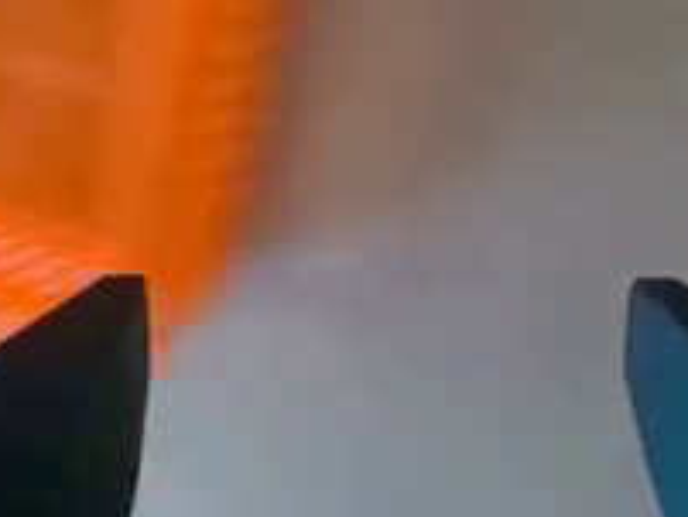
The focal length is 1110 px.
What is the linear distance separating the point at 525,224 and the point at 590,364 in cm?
2.8

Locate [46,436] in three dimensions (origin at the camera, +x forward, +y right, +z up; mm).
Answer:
(75, -20, -12)

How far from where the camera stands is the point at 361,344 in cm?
22.9

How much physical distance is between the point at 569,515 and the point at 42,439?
161 millimetres

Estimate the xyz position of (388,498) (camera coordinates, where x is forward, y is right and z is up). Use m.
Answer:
(0.233, 0.009, -0.048)

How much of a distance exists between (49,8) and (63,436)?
185 millimetres

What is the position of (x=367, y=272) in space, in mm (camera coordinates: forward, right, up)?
(226, 5, -2)

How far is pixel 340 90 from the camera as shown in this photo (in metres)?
0.22

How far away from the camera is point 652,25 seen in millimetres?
196

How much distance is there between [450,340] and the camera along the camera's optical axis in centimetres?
22.1

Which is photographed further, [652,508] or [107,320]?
[652,508]

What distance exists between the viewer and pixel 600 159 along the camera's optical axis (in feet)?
0.67

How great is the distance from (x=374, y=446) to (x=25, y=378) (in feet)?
0.51

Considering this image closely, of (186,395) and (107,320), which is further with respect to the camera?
(186,395)

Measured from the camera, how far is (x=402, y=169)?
21.9cm

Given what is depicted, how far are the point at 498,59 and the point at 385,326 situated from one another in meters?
0.06

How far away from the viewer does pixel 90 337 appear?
0.09 m

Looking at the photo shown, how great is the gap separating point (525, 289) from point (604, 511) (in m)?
0.04

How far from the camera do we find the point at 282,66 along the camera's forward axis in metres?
0.23

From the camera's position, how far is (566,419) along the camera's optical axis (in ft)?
0.71
